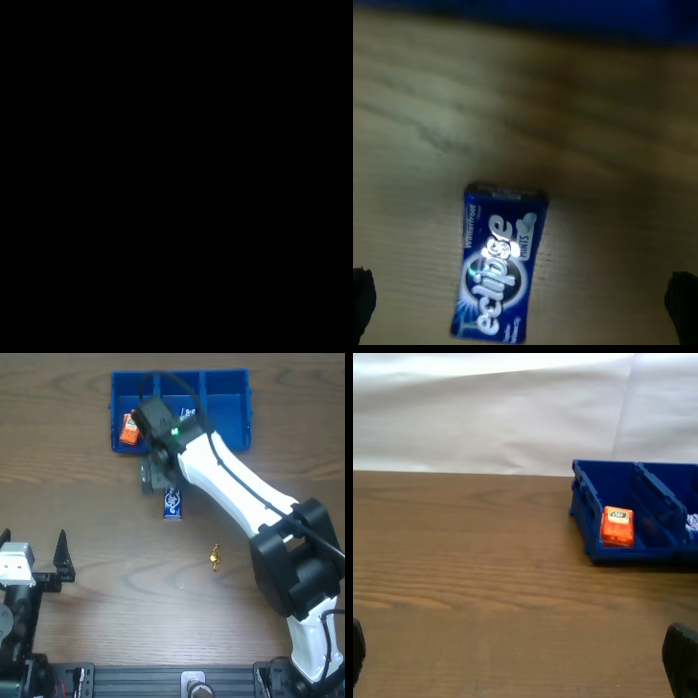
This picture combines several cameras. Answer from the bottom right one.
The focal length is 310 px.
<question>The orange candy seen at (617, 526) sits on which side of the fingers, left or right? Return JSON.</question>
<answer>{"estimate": "right"}</answer>
